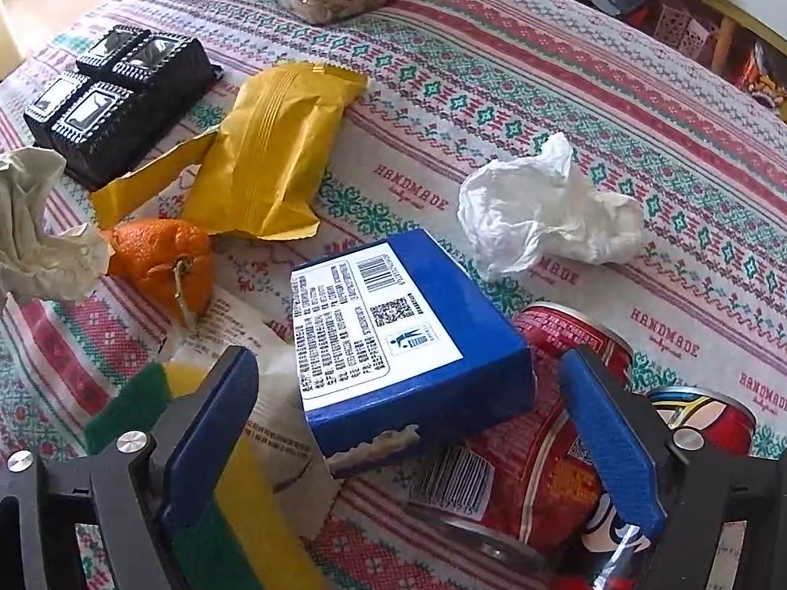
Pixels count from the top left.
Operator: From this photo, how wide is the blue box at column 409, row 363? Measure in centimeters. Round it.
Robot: 5 cm.
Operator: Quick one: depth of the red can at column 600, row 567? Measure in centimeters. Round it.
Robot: 9 cm.
